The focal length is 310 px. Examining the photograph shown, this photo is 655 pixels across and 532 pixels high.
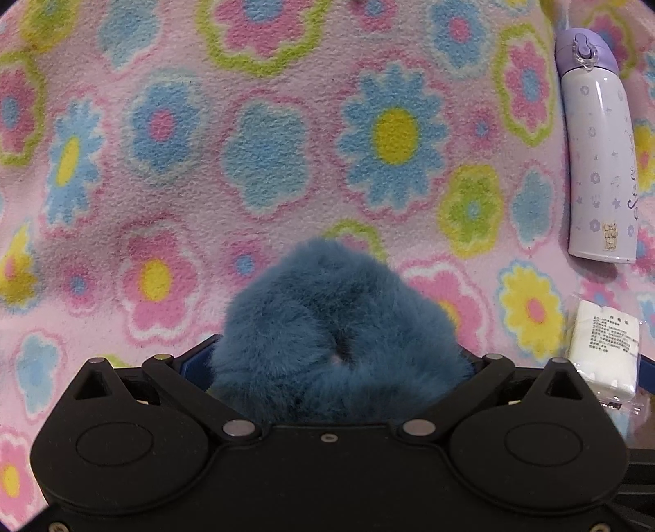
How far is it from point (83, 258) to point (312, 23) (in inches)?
7.06

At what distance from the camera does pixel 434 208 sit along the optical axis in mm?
168

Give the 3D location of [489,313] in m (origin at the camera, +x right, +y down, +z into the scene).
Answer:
(0.092, 0.027, 0.156)

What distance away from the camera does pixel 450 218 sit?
0.171 meters

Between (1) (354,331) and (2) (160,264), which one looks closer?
(1) (354,331)

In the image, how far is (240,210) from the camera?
0.496ft

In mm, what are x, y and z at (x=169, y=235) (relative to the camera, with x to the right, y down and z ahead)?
(-87, -17, 149)

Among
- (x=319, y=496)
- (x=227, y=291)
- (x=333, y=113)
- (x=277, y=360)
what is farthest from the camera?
(x=227, y=291)

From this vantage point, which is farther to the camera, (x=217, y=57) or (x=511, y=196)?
(x=511, y=196)

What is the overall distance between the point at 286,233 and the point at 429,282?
0.277 ft

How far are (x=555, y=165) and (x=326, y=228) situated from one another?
0.174 metres

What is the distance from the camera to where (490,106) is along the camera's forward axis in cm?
14.4

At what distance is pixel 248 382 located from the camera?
0.102 meters

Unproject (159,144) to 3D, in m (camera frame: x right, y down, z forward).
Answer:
(-0.087, -0.062, 0.127)

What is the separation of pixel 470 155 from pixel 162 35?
183 millimetres

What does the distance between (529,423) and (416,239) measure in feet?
0.432

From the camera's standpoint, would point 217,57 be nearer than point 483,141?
Yes

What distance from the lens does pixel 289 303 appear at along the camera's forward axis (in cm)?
12.1

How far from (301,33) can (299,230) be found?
0.104m

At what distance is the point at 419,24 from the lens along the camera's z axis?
4.63 inches

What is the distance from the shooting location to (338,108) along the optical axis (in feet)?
0.449

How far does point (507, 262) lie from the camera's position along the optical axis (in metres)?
0.175

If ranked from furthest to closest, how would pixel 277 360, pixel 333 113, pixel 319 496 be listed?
pixel 333 113
pixel 277 360
pixel 319 496
